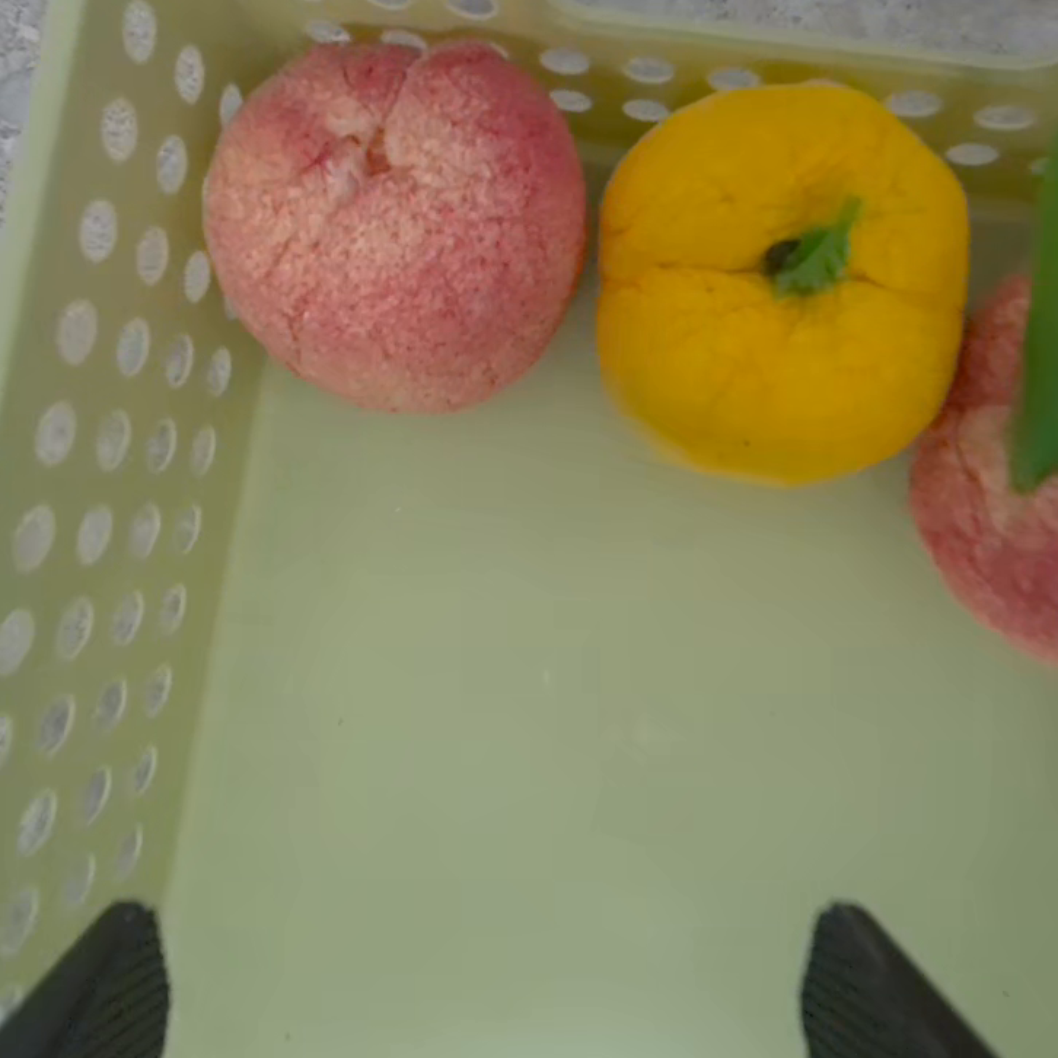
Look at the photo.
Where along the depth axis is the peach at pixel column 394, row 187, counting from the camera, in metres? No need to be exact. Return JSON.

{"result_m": 0.16}

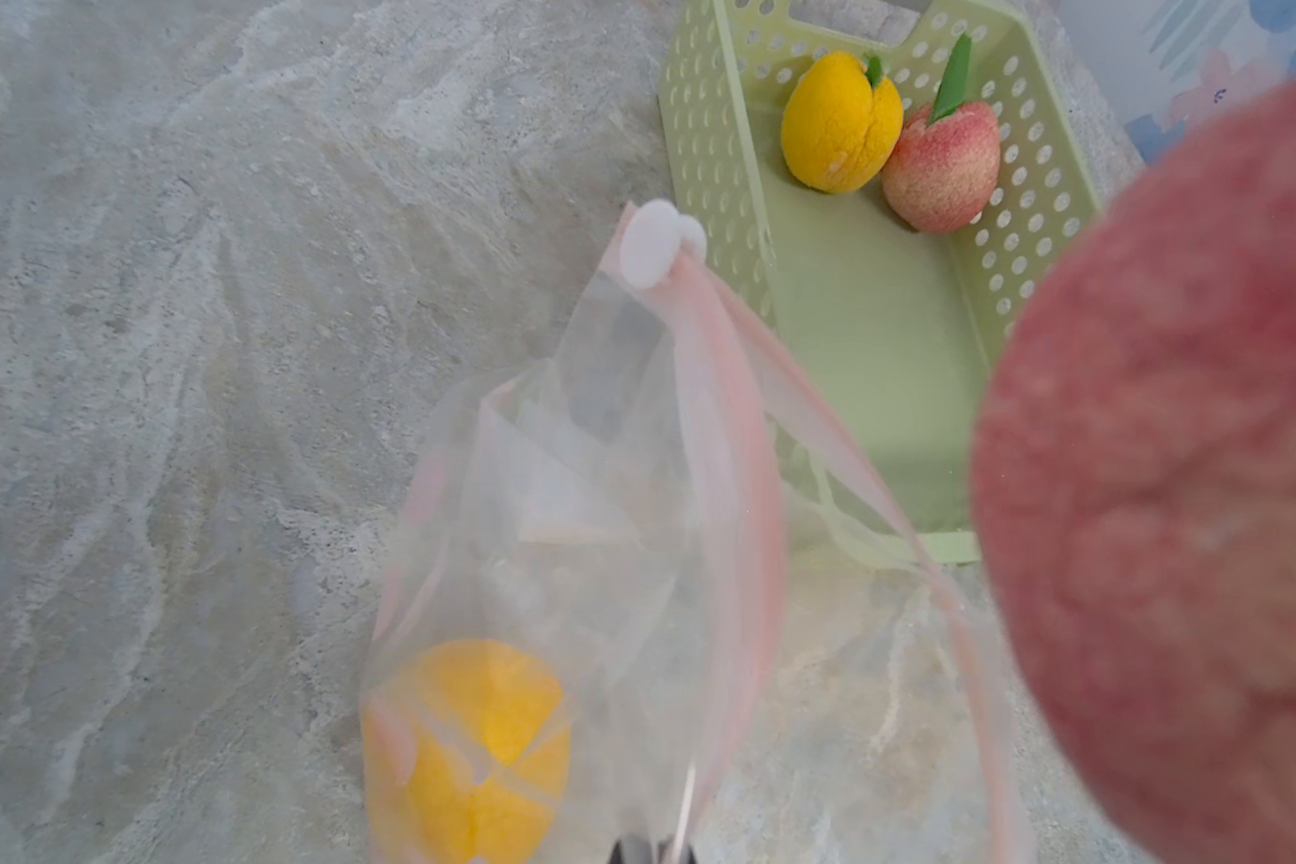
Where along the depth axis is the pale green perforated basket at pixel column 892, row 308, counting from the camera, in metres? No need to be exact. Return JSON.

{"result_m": 0.38}

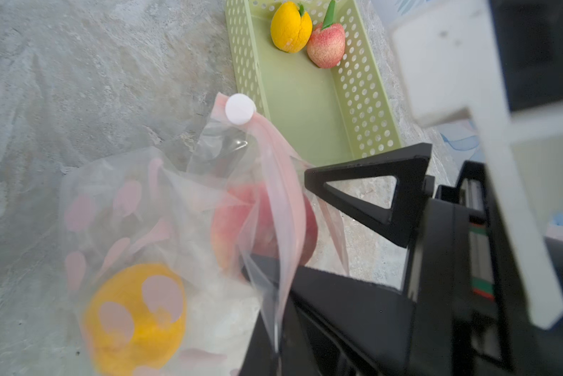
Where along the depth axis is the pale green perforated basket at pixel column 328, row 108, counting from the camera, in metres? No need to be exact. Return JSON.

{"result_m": 0.41}

